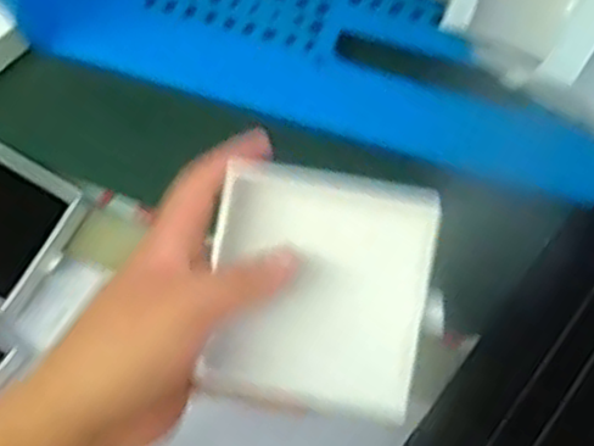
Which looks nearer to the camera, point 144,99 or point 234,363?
point 234,363

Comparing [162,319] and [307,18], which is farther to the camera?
[307,18]

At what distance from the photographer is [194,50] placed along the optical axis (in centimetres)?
63.8

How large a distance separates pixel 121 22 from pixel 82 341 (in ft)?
1.201

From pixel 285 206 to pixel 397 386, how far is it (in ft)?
0.285

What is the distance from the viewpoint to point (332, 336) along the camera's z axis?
363mm

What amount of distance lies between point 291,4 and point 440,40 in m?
0.109

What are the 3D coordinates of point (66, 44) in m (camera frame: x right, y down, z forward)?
(-0.164, -0.126, 0.636)

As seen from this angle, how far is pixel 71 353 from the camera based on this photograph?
13.06 inches

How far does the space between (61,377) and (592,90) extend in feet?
1.319

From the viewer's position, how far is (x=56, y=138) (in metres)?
0.693

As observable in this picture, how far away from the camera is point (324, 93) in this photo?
0.629 metres

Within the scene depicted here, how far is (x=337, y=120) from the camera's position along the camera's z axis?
630 mm

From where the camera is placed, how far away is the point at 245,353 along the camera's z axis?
1.216 ft

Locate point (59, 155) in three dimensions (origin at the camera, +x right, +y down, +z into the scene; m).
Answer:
(-0.187, -0.053, 0.697)

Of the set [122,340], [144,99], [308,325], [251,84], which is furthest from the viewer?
[144,99]

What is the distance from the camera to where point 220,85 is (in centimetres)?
63.1

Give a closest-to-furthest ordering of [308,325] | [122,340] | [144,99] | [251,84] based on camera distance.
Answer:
[122,340]
[308,325]
[251,84]
[144,99]

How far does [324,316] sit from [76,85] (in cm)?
39.6

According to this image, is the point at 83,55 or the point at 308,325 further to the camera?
the point at 83,55

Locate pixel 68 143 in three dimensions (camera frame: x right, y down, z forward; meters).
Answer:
(-0.179, -0.062, 0.698)

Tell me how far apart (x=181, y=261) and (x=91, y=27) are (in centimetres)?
34.4

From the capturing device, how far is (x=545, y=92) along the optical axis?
587 millimetres
